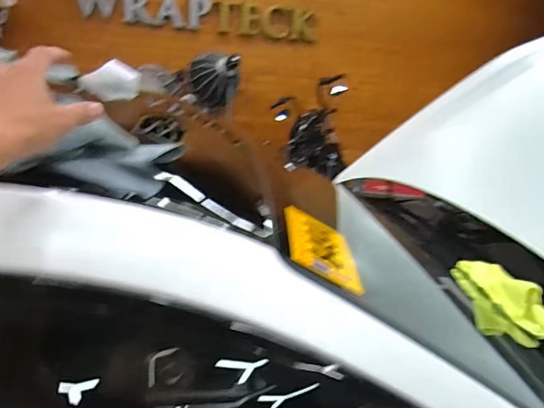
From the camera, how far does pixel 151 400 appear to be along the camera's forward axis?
1.081 meters

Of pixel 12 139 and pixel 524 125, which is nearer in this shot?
pixel 12 139

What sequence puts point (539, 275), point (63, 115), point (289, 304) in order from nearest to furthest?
1. point (63, 115)
2. point (289, 304)
3. point (539, 275)

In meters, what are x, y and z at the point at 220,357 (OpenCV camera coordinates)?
(-0.150, 0.445, 1.162)

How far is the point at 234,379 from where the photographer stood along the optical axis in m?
1.141

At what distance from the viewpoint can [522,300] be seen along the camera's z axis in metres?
0.867

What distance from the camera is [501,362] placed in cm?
80.1

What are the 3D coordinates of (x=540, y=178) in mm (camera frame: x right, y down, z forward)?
(1172, -112, 1773)

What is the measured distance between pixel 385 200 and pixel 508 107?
2.256 feet

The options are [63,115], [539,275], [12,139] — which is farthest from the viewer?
[539,275]

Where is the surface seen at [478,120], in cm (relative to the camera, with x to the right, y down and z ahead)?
(91.7, -37.1, 179.0)

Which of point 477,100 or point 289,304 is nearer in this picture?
point 289,304

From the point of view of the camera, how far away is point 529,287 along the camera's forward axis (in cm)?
86.4

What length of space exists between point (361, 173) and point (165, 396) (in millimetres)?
1397

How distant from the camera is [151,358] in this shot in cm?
113.1

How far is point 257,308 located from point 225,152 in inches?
36.51

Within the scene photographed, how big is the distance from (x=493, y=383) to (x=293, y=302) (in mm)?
635

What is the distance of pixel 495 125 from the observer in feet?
6.000

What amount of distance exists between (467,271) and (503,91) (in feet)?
3.832

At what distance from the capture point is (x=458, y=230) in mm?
1650

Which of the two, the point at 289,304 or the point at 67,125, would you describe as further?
the point at 289,304

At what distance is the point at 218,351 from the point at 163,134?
3.583ft

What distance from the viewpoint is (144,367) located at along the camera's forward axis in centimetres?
111.2
